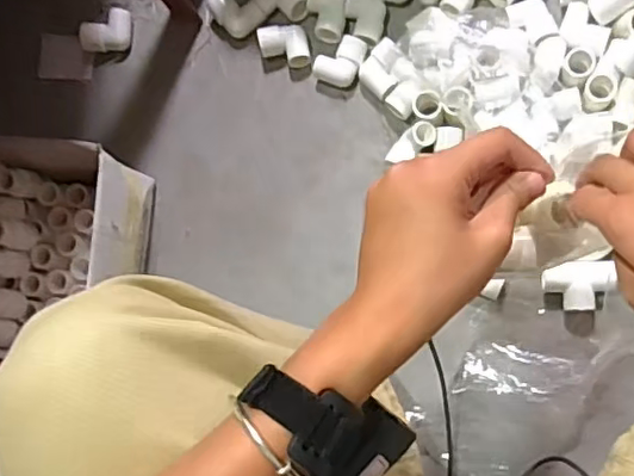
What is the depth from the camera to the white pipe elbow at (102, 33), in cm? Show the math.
Opposite edges: (78, 30), (132, 30)
True size parallel to the image plane ≈ 6.4 cm
Apparent size = 132 − 78 = 54 px
Focal length ≈ 680 px
Distance from the camera = focal length × true size / apparent size = 680 × 6.4 / 54 = 80.6 cm
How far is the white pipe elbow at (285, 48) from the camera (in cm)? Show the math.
Opposite edges: (258, 47), (309, 47)
True size parallel to the image plane ≈ 5.9 cm
Apparent size = 309 − 258 = 51 px
Distance from the camera = focal length × true size / apparent size = 680 × 5.9 / 51 = 78.7 cm
